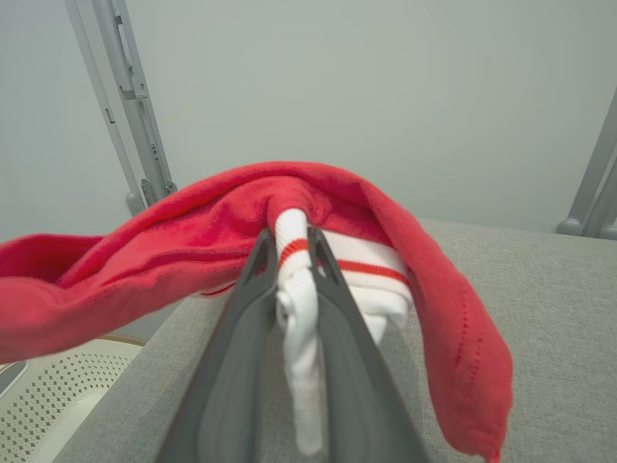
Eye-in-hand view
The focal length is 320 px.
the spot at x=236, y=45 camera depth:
0.63 meters
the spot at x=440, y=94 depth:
0.58 meters
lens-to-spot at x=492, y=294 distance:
0.29 meters
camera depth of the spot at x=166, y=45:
0.67 meters
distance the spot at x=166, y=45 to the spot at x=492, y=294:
0.78 meters
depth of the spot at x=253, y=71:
0.65 meters
